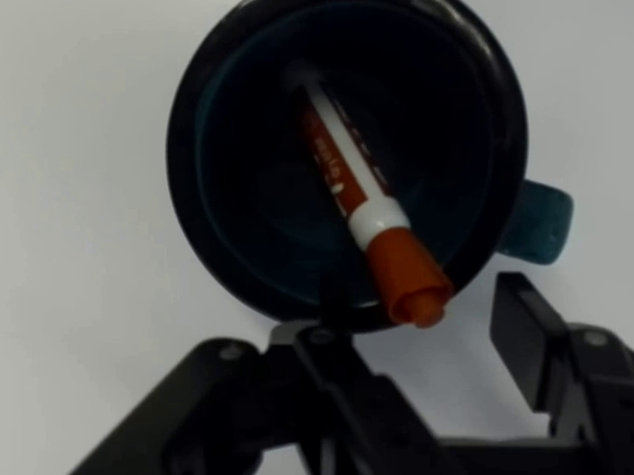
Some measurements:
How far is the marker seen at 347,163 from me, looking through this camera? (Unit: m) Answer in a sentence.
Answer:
From where the picture was taken, the marker seen at 347,163 is about 0.186 m away.
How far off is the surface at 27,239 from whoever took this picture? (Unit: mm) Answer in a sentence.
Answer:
The estimated depth of the surface at 27,239 from the camera is 263 mm.
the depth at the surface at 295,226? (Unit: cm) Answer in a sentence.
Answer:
The camera sees the surface at 295,226 at a depth of 24.5 cm.
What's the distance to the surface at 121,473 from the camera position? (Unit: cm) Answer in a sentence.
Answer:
From the lens, the surface at 121,473 is about 8.6 cm away.
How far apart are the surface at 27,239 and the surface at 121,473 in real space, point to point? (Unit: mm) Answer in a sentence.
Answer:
In the real scene, the surface at 27,239 and the surface at 121,473 are separated by 205 mm, point to point.
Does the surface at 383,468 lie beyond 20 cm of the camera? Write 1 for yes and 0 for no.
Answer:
0
